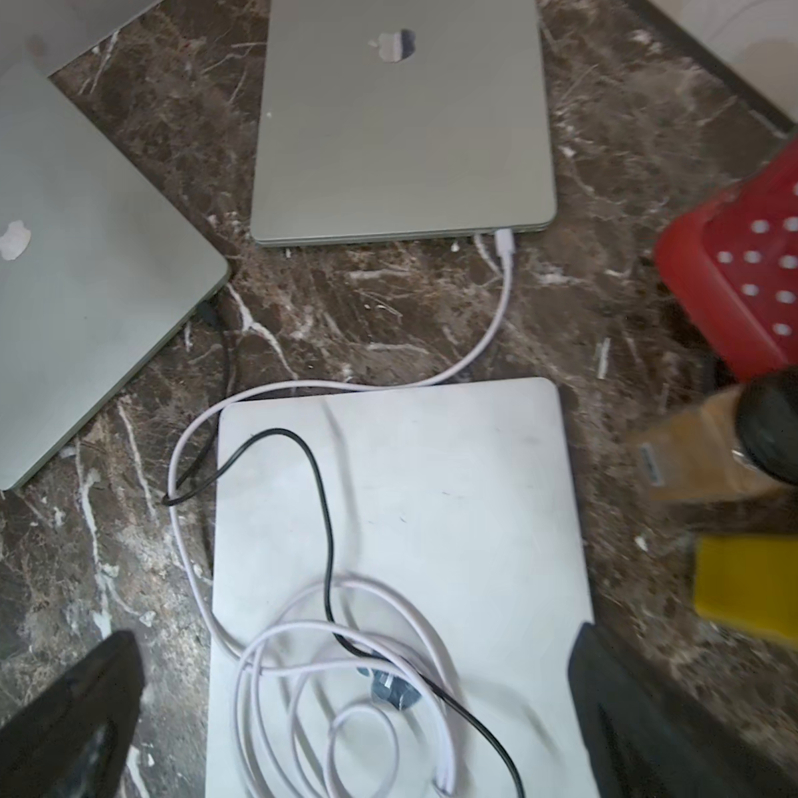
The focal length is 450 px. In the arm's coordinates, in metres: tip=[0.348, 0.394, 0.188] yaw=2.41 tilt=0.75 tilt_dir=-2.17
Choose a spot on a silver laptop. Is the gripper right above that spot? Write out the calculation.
Silver laptop: at (36, 211)
Spot straight below the gripper: (397, 580)
Gap right in the image ≈ -0.280 m
Gap up in the image ≈ 0.247 m
Image right, in the arm's axes = (cos(yaw), sin(yaw)) = (cos(2.41), sin(2.41)) = (-0.744, 0.668)
Image up, in the arm's axes = (-sin(yaw), cos(yaw)) = (-0.668, -0.744)
Move = gap right × image right + gap up × image up = -0.280 × (-0.744, 0.668) + 0.247 × (-0.668, -0.744) = (0.043, -0.371) m
New position = tip + move = (0.348, 0.394) + (0.043, -0.371) = (0.391, 0.023) m
Distance to move = √(0.043² + (-0.371)²) = 0.373 m
Lined up (within 0.02 m)? 0.373 ≥ 0.02, so no
